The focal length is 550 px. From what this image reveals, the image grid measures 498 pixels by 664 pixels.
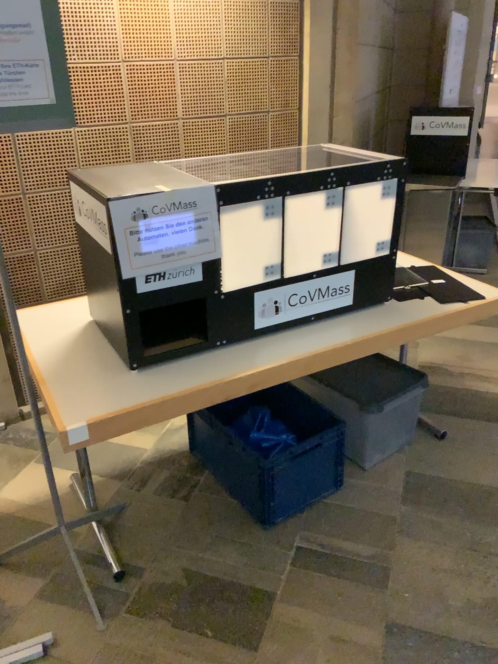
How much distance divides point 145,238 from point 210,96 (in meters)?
1.46

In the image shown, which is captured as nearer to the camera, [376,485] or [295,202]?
[295,202]

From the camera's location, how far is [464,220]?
4469mm

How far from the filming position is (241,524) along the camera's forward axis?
207cm

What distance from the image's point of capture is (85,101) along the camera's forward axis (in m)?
2.38

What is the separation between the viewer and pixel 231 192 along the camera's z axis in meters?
1.58

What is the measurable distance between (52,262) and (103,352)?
976 mm

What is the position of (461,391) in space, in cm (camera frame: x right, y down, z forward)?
(109, 34, 282)

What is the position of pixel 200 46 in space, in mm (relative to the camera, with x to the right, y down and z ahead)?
(-222, -1283, 2549)

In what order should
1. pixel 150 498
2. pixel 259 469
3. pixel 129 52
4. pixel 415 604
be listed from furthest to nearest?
1. pixel 129 52
2. pixel 150 498
3. pixel 259 469
4. pixel 415 604

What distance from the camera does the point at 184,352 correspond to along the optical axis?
1.72 metres

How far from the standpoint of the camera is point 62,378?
1.60 metres

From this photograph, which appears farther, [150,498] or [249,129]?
[249,129]

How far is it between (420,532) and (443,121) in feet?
10.5

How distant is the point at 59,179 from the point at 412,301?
5.20 ft

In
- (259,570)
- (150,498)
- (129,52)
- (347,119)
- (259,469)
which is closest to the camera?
(259,570)

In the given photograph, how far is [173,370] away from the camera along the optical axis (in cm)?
164

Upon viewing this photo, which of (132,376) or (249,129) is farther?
(249,129)

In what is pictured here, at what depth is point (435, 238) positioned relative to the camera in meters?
4.07

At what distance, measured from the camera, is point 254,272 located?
1.71 m

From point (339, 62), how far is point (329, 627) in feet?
8.76

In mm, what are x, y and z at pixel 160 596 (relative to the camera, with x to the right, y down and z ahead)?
(-282, 880, 1789)

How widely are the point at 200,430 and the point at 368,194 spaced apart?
1.18 metres
